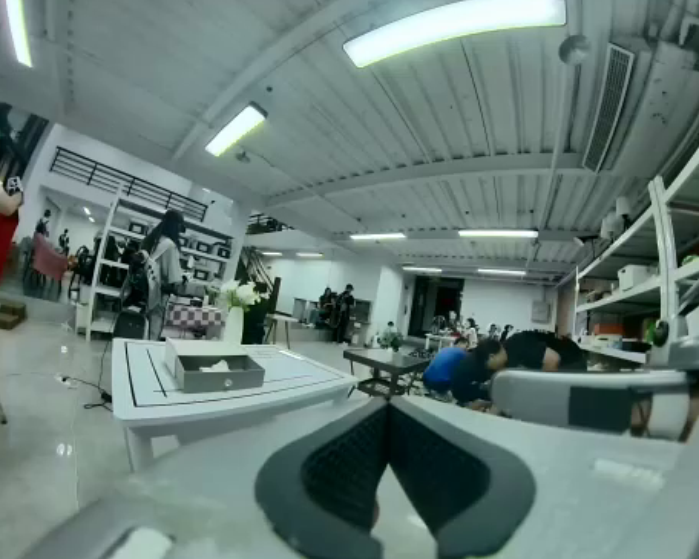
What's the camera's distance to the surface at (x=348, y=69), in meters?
1.466m
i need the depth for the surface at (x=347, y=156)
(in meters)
2.683m
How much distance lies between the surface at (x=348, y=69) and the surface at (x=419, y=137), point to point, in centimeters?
96.4cm
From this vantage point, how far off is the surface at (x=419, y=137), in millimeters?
2061mm
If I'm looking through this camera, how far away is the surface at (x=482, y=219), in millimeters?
3393mm
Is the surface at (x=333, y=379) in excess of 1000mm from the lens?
No
